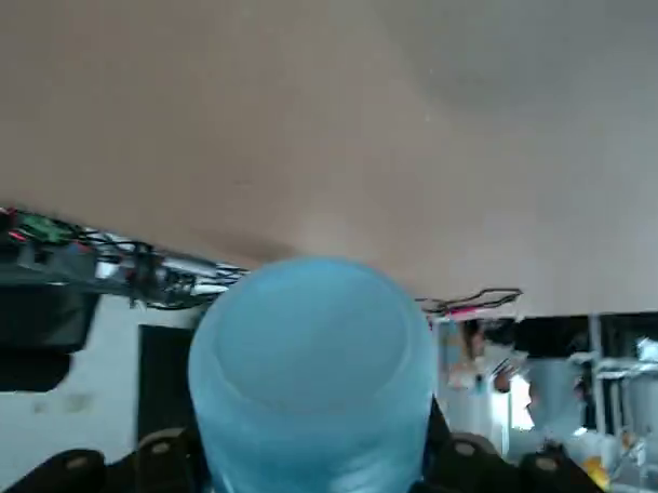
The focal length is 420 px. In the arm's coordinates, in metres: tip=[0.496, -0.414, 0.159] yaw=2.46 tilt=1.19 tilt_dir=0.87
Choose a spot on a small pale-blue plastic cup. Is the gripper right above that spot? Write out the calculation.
Small pale-blue plastic cup: at (314, 369)
Spot straight below the gripper: (352, 23)
Error right in the image ≈ 0.001 m
Error up in the image ≈ 0.069 m (as if seen from straight overhead; perspective puts the point's pixel below the landing spot)
Image right, in the arm's axes = (cos(yaw), sin(yaw)) = (cos(2.46), sin(2.46)) = (-0.777, 0.630)
Image up, in the arm's axes = (-sin(yaw), cos(yaw)) = (-0.630, -0.777)
Move = error right · image right + error up · image up = 0.001 · (-0.777, 0.630) + 0.069 · (-0.630, -0.777) = (-0.044, -0.053) m
Target = tip + move = (0.496, -0.414) + (-0.044, -0.053) = (0.452, -0.467) m
Distance to move = √((-0.044)² + (-0.053)²) = 0.069 m
Lined up (within 0.02 m)? 0.069 ≥ 0.02, so no
